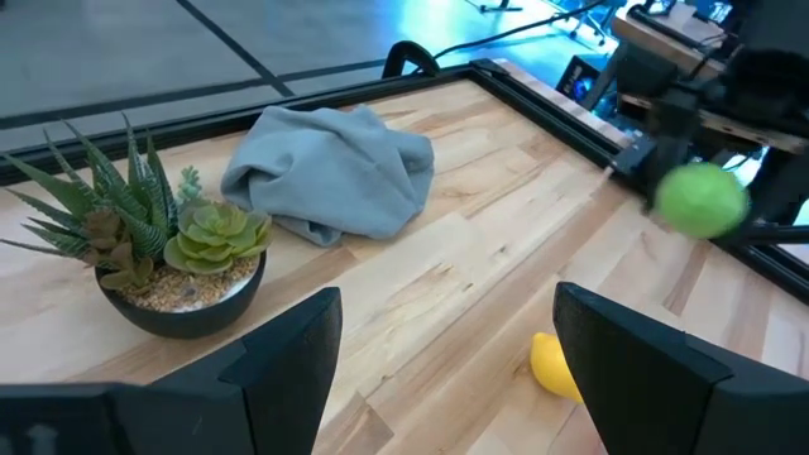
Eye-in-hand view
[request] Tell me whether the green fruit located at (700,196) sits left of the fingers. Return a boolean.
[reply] false
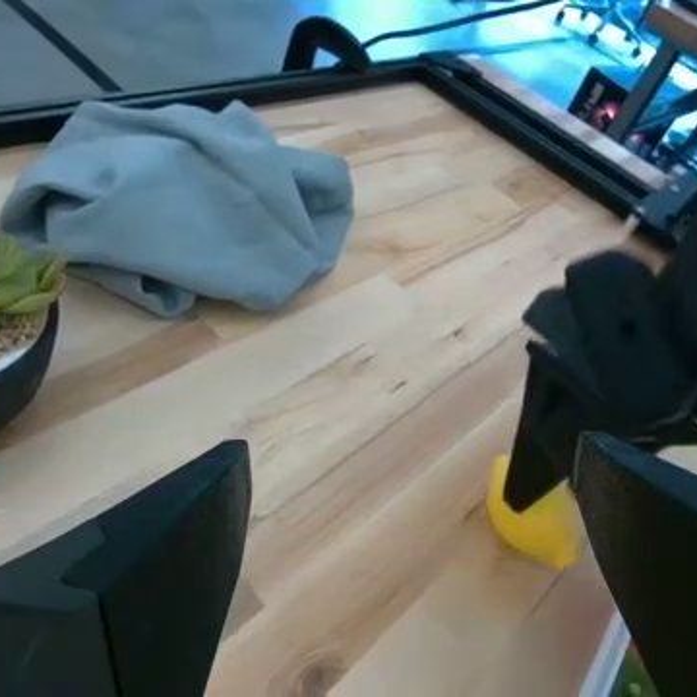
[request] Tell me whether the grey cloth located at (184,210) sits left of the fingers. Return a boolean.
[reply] true
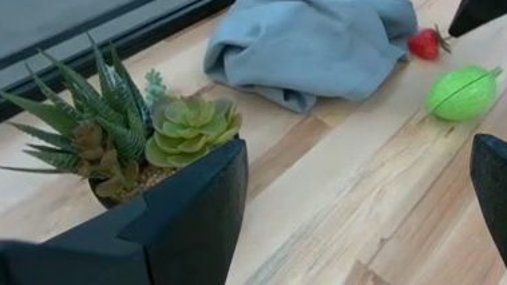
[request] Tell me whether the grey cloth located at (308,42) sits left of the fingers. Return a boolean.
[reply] true
